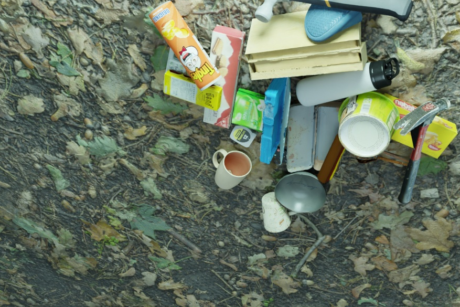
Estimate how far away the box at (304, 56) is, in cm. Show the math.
Opposite edges: (244, 55), (363, 42)
Real span ≈ 26.5 cm
Span in pixels = √((363 - 244)² + (55 - 42)²) = 120 px
Focal length ≈ 480 px
Distance = focal length × real span / span in pixels = 480 × 26.5 / 120 = 106.0 cm
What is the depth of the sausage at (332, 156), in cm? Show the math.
Opposite edges: (340, 142), (321, 183)
Real span ≈ 11.7 cm
Span in pixels = √((340 - 321)² + (183 - 142)²) = 45 px
Distance = focal length × real span / span in pixels = 480 × 11.7 / 45 = 124.8 cm
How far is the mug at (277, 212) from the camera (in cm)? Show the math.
Opposite edges: (267, 193), (280, 232)
Real span ≈ 12.2 cm
Span in pixels = √((280 - 267)² + (232 - 193)²) = 41 px
Distance = focal length × real span / span in pixels = 480 × 12.2 / 41 = 142.8 cm
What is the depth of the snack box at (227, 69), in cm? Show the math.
Opposite edges: (230, 27), (214, 125)
Real span ≈ 24.6 cm
Span in pixels = √((230 - 214)² + (125 - 27)²) = 99 px
Distance = focal length × real span / span in pixels = 480 × 24.6 / 99 = 119.3 cm
